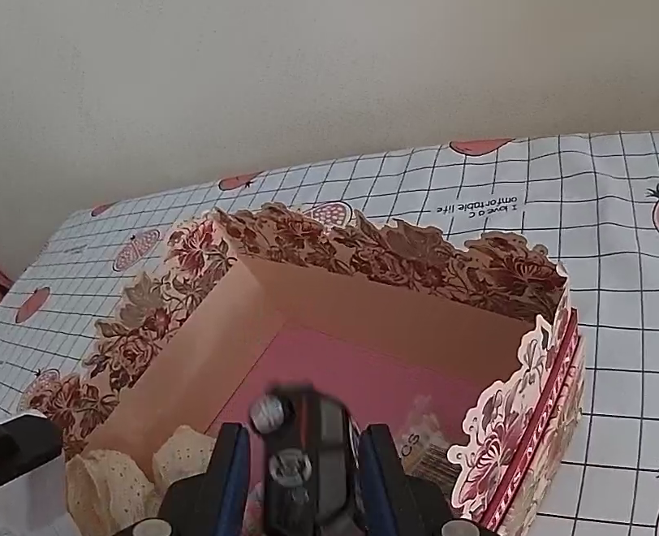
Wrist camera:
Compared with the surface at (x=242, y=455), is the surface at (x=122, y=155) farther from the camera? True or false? true
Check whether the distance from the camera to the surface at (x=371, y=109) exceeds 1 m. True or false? false
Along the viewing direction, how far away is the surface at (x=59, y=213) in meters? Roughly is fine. 0.80
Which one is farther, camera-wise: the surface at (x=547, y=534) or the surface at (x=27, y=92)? surface at (x=27, y=92)
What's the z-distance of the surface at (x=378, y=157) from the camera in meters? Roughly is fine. 0.45
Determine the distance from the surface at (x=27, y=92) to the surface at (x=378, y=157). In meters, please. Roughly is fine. 0.54
